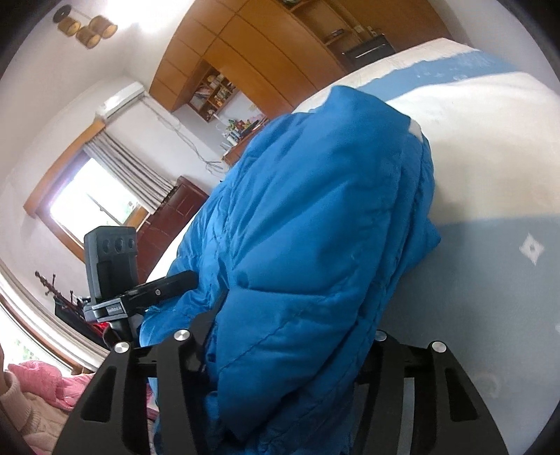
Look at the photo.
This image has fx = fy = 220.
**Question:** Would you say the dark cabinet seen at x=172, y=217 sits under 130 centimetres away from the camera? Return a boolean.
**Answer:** False

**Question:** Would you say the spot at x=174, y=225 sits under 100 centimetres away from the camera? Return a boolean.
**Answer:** False

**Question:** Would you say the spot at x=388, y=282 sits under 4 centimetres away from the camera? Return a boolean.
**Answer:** False

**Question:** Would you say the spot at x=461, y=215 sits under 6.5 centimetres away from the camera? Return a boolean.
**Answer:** False

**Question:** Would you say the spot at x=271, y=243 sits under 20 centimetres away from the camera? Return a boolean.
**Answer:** True

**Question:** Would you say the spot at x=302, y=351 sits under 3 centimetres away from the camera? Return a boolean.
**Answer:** False

